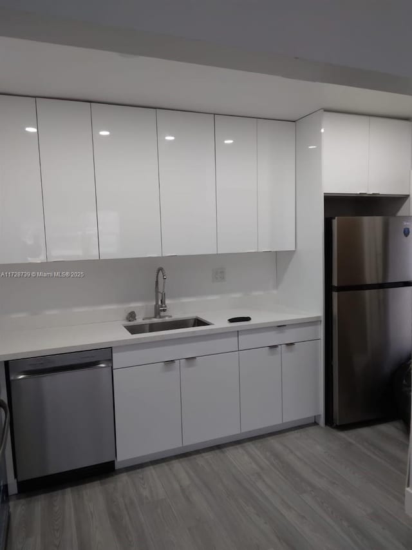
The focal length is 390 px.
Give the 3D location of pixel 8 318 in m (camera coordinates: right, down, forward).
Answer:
(-1.37, 0.30, 2.69)

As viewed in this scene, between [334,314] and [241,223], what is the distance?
0.99 meters

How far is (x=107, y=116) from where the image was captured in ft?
8.36

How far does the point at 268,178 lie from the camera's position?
3.08 m

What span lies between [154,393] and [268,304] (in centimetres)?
142

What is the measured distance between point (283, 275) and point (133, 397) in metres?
1.70

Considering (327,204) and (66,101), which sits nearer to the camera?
(66,101)

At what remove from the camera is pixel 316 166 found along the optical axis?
2.92m

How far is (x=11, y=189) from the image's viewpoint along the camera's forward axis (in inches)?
93.4

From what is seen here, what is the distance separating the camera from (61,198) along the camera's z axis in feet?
8.17

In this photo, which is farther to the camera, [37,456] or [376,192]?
[376,192]

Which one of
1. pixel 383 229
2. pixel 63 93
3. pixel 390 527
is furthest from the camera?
pixel 383 229

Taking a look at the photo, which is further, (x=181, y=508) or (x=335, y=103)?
(x=335, y=103)

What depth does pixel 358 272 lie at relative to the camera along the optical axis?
9.55 feet

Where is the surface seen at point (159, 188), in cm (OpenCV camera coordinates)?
(-33, -61, 274)

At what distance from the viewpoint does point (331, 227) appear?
289 centimetres

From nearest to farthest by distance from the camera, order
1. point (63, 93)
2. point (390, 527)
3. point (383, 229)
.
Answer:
point (390, 527), point (63, 93), point (383, 229)

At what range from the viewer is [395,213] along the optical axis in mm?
3363

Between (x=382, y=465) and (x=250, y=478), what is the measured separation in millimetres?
872

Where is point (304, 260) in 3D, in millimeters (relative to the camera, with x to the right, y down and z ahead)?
(798, -120, 3125)

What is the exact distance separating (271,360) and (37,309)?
1749mm

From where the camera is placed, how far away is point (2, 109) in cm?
232

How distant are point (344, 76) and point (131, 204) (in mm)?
1641
